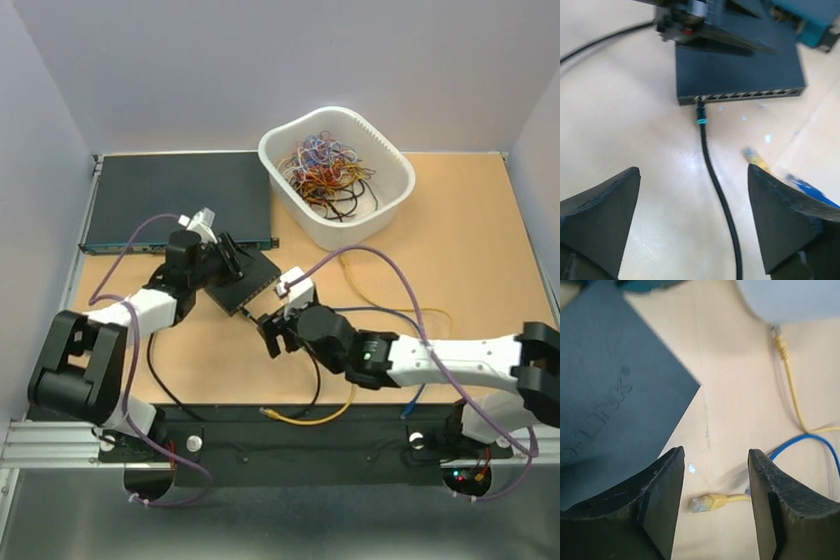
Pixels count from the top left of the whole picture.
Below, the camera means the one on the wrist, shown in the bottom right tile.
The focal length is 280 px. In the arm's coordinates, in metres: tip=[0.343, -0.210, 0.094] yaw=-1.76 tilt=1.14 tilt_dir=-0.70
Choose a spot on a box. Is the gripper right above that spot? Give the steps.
Box: at (577, 405)
Spot straight below the gripper: (655, 448)
Gap right in the picture ≈ -0.052 m
Gap up in the picture ≈ 0.027 m
Picture right, in the arm's axes = (cos(yaw), sin(yaw)) = (cos(-1.76), sin(-1.76)) = (-0.188, -0.982)
Picture up, in the arm's axes = (-sin(yaw), cos(yaw)) = (0.982, -0.188)
Move = gap right * picture right + gap up * picture up = -0.052 * (-0.188, -0.982) + 0.027 * (0.982, -0.188) = (0.036, 0.046) m
Goal = tip + move = (0.343, -0.210) + (0.036, 0.046) = (0.379, -0.164) m
Distance to move = sqrt(0.036^2 + 0.046^2) = 0.058 m
Lined up (within 0.02 m)? 0.058 >= 0.02, so no
